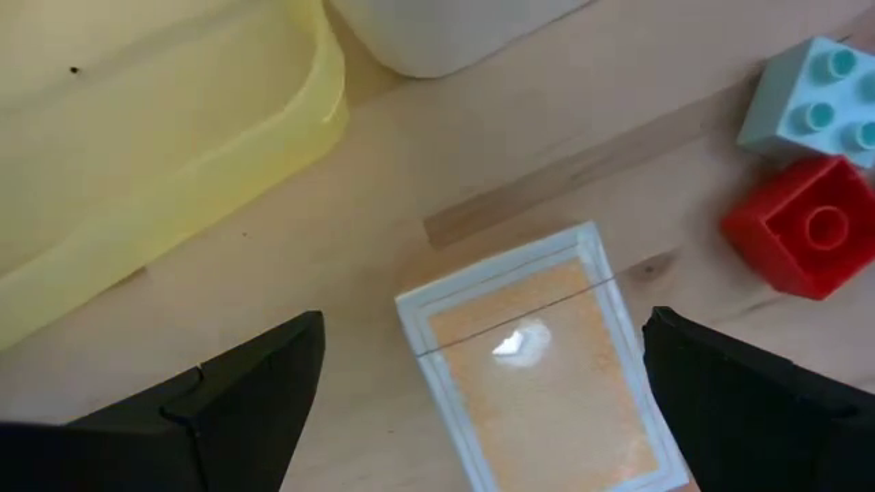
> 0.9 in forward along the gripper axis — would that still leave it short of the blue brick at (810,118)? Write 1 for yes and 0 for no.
1
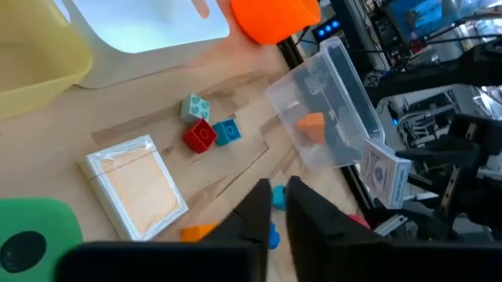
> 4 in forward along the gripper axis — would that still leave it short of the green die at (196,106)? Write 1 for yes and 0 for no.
1
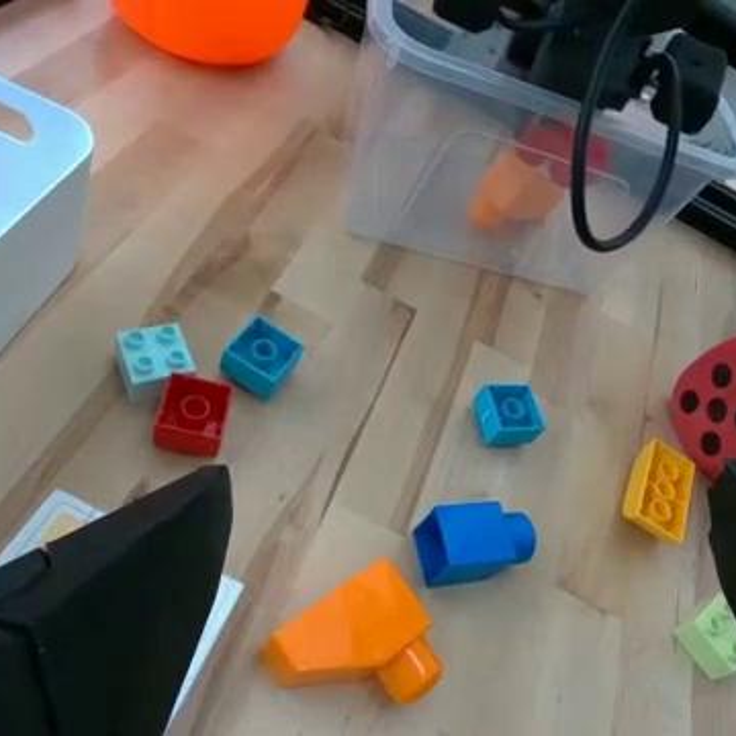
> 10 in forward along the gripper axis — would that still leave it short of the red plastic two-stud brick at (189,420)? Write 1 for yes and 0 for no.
0
